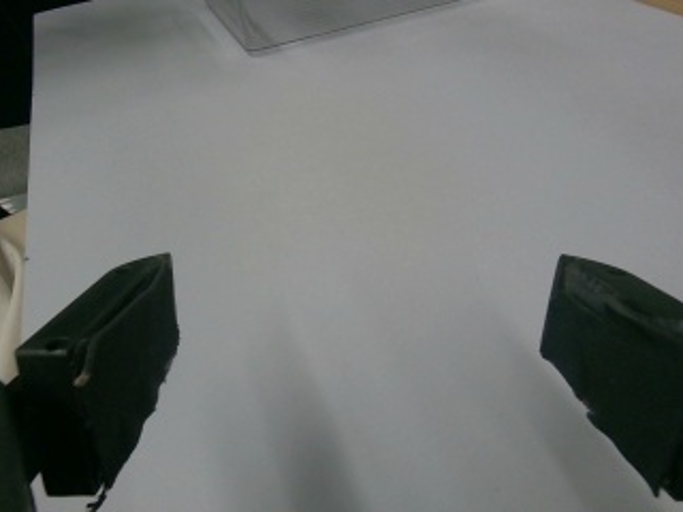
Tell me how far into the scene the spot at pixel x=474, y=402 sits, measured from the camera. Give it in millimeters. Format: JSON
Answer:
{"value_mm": 170}
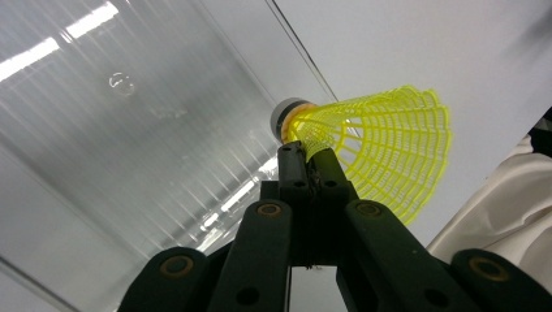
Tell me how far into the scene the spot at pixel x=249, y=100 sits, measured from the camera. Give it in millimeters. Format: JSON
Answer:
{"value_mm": 210}
